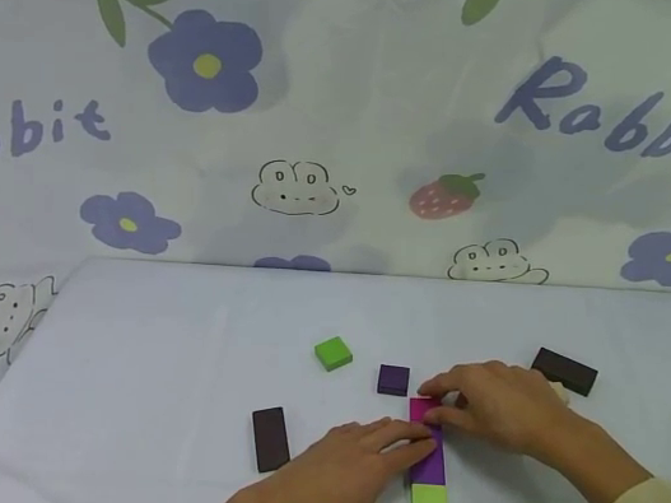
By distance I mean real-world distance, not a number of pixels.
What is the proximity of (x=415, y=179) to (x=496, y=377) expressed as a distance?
22.2 centimetres

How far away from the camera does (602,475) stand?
1.397ft

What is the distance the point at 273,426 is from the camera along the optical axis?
1.896 ft

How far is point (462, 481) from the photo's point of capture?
539 millimetres

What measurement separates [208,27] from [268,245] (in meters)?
0.307

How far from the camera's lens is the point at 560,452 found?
1.475ft

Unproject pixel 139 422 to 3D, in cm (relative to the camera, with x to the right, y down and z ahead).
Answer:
(-19.1, 18.4, 59.8)

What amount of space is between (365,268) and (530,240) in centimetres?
19.8

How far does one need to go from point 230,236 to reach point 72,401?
0.252m

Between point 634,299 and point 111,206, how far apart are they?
2.069ft

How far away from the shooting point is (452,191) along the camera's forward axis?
60.5 cm

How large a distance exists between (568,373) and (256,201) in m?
0.381

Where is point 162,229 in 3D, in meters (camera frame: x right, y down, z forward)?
(-0.207, -0.030, 0.715)

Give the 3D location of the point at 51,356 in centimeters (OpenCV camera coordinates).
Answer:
(-30.8, 12.6, 66.3)

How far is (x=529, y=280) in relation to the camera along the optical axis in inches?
28.66

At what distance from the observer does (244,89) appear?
1.734 feet

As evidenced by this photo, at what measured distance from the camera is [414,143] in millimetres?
555

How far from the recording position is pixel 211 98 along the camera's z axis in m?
0.542
